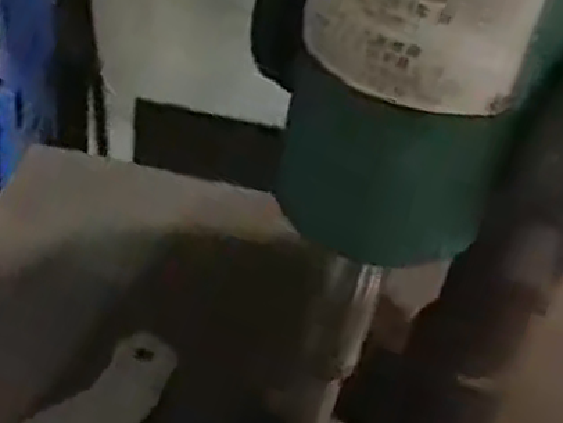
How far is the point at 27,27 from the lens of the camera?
46.60 inches

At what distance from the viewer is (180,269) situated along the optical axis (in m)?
0.879

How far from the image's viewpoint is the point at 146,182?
949mm

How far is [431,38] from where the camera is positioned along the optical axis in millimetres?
288

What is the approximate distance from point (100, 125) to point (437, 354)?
0.983m

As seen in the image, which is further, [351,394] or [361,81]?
[351,394]

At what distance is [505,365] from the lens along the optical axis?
65.4cm

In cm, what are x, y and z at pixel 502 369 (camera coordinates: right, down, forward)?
(14.8, 10.7, 65.3)

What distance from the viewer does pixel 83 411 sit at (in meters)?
0.756

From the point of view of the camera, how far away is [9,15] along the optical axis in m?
1.147

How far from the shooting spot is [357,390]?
26.96 inches

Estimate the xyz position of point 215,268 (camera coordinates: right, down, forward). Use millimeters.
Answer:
(-62, 53, 889)

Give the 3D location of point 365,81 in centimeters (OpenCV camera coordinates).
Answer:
(2.5, -4.0, 30.1)

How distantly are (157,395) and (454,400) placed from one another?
254 millimetres

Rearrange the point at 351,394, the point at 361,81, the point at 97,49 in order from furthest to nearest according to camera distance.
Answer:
the point at 97,49 → the point at 351,394 → the point at 361,81

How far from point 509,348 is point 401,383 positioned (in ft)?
0.255

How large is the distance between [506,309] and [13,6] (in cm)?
76.5

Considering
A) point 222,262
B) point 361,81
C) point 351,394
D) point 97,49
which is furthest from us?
point 97,49

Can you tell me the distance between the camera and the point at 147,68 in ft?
4.990

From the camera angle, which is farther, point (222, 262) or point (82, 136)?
point (82, 136)

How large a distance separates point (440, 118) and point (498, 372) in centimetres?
38.6

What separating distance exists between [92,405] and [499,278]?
0.339 meters
